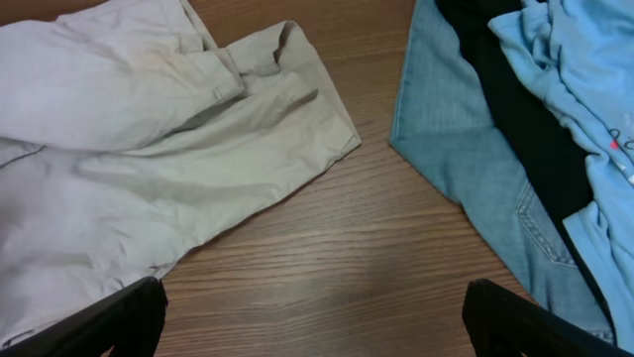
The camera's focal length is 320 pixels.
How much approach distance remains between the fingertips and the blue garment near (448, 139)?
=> It's 283 millimetres.
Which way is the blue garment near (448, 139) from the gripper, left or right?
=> Right!
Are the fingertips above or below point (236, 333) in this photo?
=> In the photo, the fingertips are above point (236, 333).
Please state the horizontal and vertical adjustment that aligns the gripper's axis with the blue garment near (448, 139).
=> It's 152 millimetres to the right and 42 millimetres down.
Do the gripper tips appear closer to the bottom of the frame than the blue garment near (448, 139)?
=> Yes.
